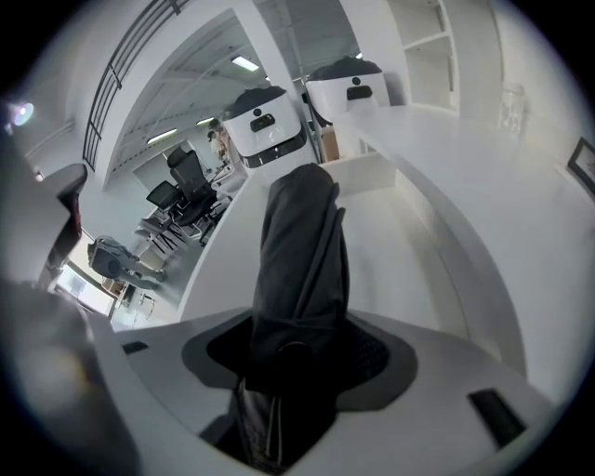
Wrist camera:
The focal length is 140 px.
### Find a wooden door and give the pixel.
This photo doesn't show any wooden door.

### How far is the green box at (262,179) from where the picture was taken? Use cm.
I don't see any green box in this image.

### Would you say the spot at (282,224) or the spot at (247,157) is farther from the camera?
Farther: the spot at (247,157)

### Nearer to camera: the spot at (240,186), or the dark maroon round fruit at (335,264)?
I can't find the dark maroon round fruit in this picture.

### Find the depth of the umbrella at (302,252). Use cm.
Depth: 9.0 centimeters.

